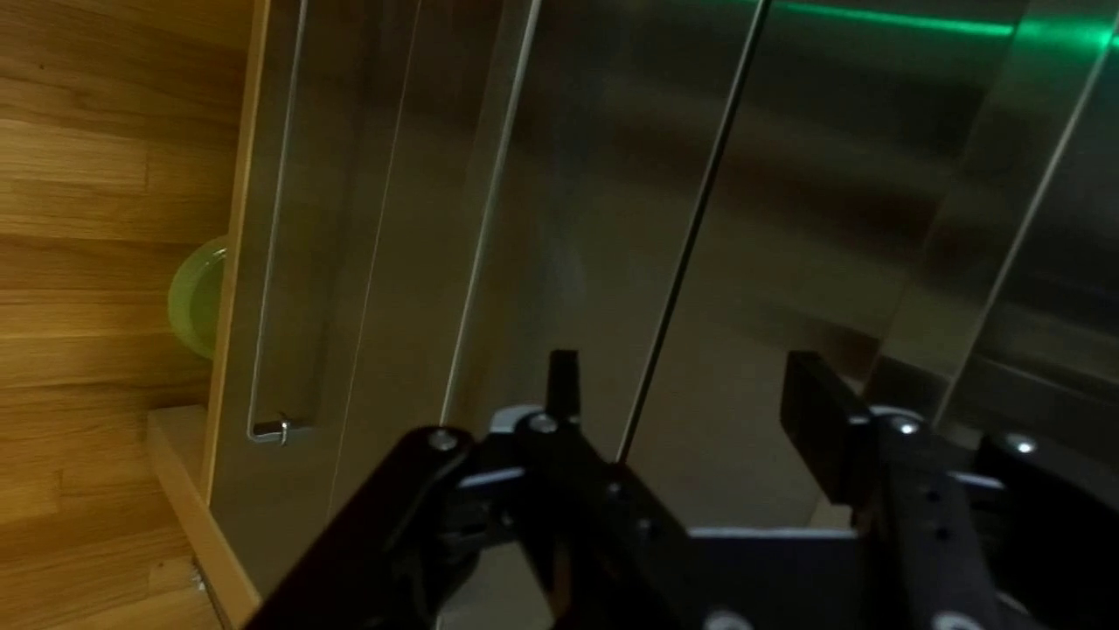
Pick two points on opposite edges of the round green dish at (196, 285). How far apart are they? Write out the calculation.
True span ≈ 12.6 cm
Edges: (188, 348), (200, 247)
Span in pixels = √((200 - 188)² + (348 - 247)²) = 102 px
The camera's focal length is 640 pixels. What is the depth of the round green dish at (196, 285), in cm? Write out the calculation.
Depth = focal length · true span / span in pixels = 640 · 12.6 / 102 = 79.1 cm
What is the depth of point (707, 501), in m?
0.236
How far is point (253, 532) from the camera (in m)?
0.569
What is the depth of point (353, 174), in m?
0.428
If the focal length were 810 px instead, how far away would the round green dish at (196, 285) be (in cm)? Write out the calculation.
Depth = focal length · true span / span in pixels = 810 · 12.6 / 102 = 100.1 cm
